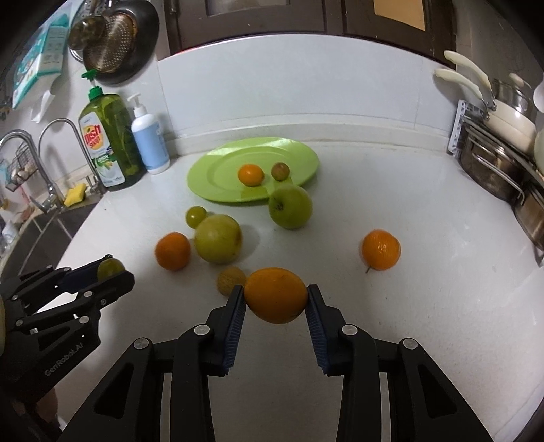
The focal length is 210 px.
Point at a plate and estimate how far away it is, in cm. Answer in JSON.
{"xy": [212, 177], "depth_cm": 33.3}
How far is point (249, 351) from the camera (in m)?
0.150
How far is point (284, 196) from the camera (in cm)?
21.7
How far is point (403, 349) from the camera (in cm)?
6.2
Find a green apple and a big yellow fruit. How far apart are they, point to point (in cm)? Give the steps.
Green apple: at (289, 203), depth ~ 21.4 cm
Big yellow fruit: at (274, 293), depth ~ 10.2 cm
Offset in the image plane ~ 6.3 cm
Depth offset = 21.4 - 10.2 = 11.2 cm
Distance = sqrt(offset in the image plane**2 + depth offset**2) = sqrt(6.3**2 + 11.2**2) = 12.9 cm
